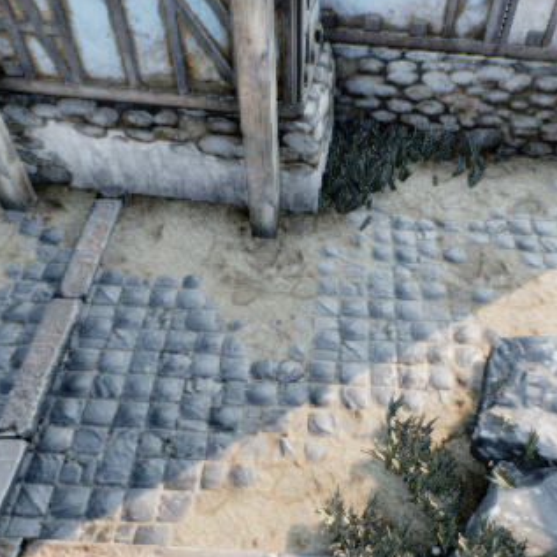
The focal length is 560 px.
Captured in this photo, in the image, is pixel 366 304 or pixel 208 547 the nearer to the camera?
pixel 208 547

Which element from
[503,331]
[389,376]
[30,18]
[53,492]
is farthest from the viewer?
[30,18]

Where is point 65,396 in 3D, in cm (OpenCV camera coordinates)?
(-169, 97, 454)

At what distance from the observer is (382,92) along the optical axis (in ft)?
21.6

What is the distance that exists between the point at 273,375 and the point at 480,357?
5.88ft

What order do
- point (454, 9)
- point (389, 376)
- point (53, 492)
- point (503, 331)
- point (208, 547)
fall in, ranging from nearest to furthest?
point (208, 547), point (53, 492), point (389, 376), point (503, 331), point (454, 9)

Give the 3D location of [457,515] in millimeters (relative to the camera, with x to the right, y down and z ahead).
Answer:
(1276, 1687, 3689)

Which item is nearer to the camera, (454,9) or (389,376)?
(389,376)

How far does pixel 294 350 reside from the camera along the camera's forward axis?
15.8 feet

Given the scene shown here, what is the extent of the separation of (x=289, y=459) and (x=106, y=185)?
12.4 ft

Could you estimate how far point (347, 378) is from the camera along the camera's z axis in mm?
4579

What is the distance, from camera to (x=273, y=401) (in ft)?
14.6

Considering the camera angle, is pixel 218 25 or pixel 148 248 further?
pixel 148 248

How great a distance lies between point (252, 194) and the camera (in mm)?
5499

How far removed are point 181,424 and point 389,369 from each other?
1756mm

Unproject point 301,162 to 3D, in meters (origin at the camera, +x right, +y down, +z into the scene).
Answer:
(0.24, -1.07, 5.74)

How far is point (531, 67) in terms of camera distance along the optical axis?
20.2ft

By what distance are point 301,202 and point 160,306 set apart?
6.14 feet

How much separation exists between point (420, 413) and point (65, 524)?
274 cm

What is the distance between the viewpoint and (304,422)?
14.1ft

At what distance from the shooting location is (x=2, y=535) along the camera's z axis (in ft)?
12.3

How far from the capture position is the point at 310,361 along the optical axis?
4.72m

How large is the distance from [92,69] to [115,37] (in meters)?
0.41
